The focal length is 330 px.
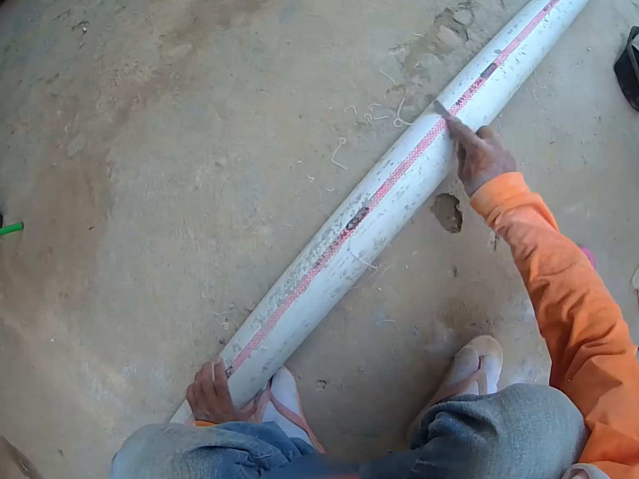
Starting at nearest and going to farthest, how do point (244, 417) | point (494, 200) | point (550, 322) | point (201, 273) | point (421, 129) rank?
1. point (550, 322)
2. point (494, 200)
3. point (421, 129)
4. point (244, 417)
5. point (201, 273)

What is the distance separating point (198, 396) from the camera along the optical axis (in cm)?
45.6

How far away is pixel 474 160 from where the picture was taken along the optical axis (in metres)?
0.353

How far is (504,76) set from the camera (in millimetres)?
401

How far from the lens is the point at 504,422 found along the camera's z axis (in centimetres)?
16.8

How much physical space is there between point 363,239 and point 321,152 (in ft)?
0.591

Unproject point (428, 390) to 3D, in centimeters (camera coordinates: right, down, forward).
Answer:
(18.8, 25.9, 50.7)

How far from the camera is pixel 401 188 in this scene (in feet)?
1.394

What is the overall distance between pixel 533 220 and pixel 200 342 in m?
0.567

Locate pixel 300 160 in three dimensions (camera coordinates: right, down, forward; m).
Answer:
(-0.032, -0.130, 0.534)

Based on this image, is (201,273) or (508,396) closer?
(508,396)

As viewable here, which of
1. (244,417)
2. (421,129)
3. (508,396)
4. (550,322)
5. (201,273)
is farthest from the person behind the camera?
(201,273)

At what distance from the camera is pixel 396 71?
0.514 metres

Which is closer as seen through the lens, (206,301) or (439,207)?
(439,207)

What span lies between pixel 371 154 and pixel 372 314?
0.258m

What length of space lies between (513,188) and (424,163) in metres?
0.124

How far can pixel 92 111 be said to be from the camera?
1.928ft

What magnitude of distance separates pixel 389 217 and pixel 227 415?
1.266ft

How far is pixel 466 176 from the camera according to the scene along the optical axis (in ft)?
1.203

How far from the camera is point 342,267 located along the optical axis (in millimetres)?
436

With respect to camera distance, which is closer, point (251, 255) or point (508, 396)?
point (508, 396)

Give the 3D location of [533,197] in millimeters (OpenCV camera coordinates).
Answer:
(249, -56, 327)

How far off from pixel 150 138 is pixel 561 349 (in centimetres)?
72.2
